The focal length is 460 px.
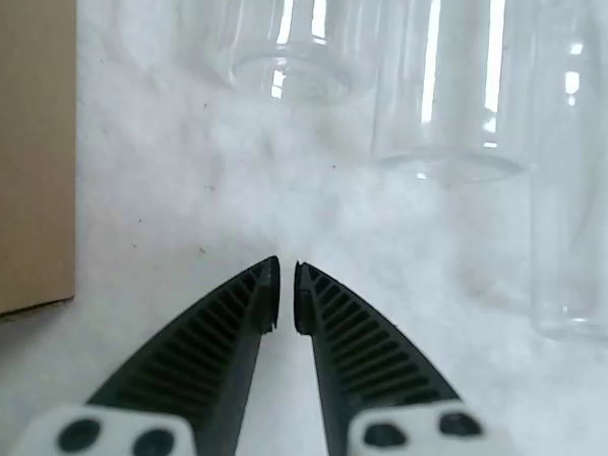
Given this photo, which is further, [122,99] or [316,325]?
[122,99]

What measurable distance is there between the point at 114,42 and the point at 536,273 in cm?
17.9

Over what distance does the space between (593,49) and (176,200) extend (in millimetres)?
177

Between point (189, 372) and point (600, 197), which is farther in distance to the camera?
point (600, 197)

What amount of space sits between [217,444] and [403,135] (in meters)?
0.129

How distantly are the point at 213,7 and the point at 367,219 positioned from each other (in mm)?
95

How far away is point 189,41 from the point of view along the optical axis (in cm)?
16.7

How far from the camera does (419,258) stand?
17.4 centimetres

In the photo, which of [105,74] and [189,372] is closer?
[189,372]

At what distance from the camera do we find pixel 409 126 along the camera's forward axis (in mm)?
175

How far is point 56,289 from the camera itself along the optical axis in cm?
14.5

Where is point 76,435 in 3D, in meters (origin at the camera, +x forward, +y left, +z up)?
(0.073, 0.036, -0.033)

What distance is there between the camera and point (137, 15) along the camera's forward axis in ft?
0.542

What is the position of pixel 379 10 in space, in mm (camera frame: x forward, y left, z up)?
(172, -28, 81)

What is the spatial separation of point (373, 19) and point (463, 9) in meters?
0.036

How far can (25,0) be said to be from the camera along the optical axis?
128 millimetres

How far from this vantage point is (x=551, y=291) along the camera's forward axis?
0.178 m

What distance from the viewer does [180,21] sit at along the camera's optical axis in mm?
166

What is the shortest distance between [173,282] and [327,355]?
0.274 feet

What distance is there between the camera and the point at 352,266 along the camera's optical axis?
0.557 ft

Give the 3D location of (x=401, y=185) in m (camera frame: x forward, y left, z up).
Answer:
(0.176, -0.037, 0.016)
